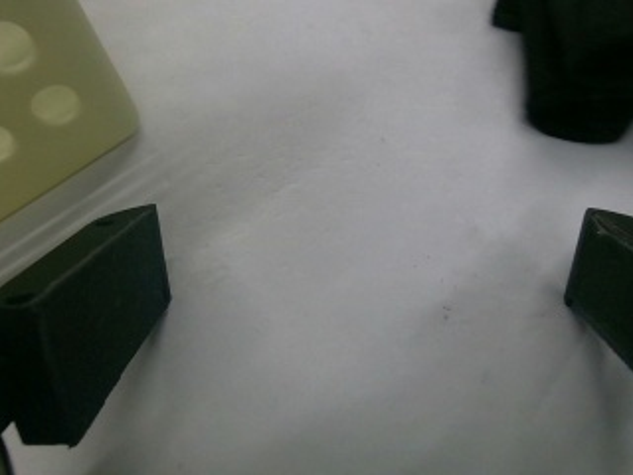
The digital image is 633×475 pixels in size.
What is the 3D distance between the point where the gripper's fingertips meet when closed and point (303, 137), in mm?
35

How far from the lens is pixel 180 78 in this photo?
0.125 metres

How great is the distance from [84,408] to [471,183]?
9.4 centimetres

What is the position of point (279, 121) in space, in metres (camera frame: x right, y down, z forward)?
(-0.010, -0.032, 0.118)

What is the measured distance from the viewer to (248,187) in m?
0.110

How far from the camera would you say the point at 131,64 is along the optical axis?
12.8cm

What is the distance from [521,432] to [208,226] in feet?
0.270

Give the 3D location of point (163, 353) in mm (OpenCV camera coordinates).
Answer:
(-33, 25, 94)

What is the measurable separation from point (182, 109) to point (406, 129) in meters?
0.062

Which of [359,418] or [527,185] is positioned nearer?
[359,418]

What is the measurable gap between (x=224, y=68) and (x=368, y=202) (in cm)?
6.0

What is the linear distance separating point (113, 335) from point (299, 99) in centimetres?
7.8

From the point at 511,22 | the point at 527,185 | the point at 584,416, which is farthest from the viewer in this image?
the point at 511,22

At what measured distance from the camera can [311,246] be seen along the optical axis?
0.102 meters

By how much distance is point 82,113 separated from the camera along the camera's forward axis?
10.0 centimetres

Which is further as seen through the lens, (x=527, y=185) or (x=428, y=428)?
(x=527, y=185)

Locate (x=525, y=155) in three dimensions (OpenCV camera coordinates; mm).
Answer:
(55, -22, 110)

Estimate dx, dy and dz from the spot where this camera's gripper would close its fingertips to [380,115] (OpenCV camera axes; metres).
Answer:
(0.002, -0.035, 0.006)

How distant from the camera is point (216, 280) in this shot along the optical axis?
0.100 meters

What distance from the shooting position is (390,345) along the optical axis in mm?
92

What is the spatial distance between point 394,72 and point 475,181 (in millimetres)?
41

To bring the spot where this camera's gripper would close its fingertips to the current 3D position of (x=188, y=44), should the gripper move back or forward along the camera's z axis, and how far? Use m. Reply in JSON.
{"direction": "forward", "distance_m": 0.019}

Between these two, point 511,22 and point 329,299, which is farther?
point 511,22

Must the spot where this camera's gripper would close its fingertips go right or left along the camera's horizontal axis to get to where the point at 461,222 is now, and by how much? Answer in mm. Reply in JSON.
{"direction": "right", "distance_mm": 19}

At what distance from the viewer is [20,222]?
109 millimetres

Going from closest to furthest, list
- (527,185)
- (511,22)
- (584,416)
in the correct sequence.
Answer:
(584,416)
(527,185)
(511,22)

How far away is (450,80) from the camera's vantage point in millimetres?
121
